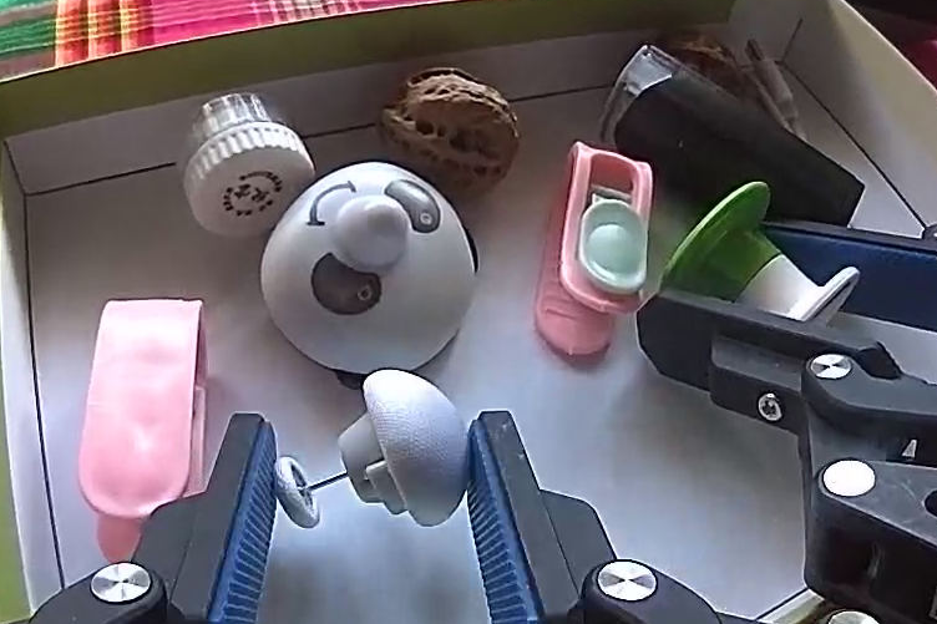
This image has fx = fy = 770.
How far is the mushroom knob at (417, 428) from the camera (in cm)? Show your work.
Actual size ~ 2.0 cm
Edge pixels: (385, 507), (435, 386)
Size in pixels = sqrt((435 - 385)**2 + (507 - 386)**2) = 131 px
Depth = focal length * actual size / size in pixels = 770 * 2.0 / 131 = 11.8 cm
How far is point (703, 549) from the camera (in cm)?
12.7
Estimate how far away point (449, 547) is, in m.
0.126
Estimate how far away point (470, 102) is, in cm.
16.0
